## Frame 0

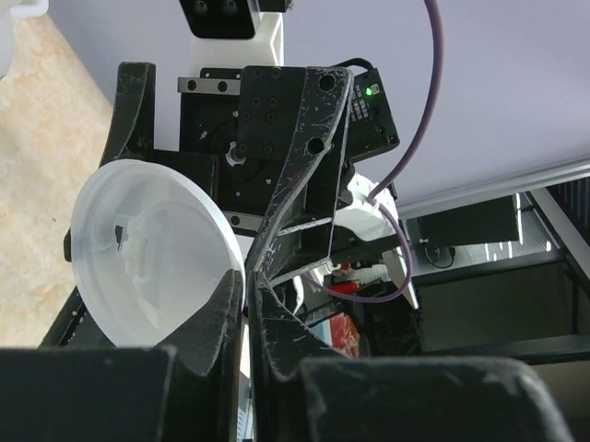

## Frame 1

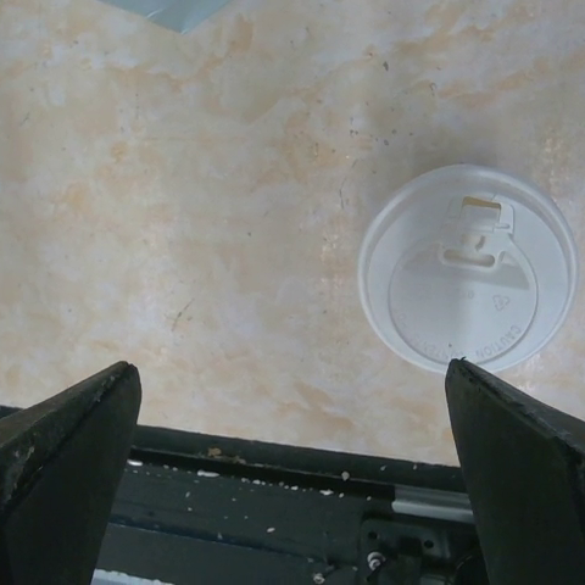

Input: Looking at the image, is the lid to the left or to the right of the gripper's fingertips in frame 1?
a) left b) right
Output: b) right
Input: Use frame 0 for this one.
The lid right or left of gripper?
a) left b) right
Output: a) left
